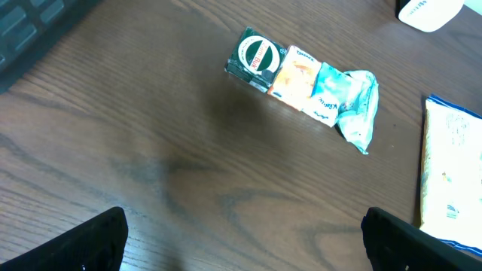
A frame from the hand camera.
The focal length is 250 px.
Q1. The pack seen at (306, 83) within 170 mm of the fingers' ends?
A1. no

